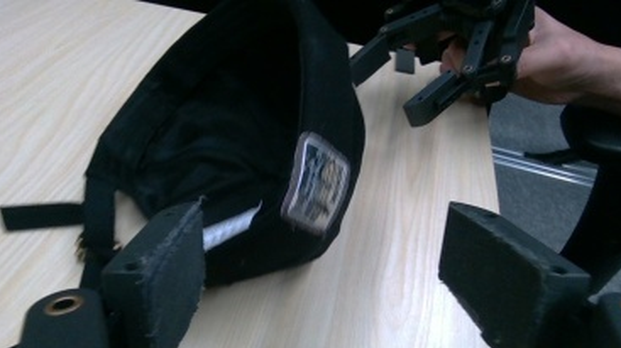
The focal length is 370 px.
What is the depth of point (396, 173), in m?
0.289
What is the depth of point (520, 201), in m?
1.200
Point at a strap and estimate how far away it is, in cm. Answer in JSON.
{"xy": [43, 217], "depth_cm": 23.6}
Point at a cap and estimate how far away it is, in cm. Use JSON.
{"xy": [254, 127], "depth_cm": 25.5}
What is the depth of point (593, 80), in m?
0.296
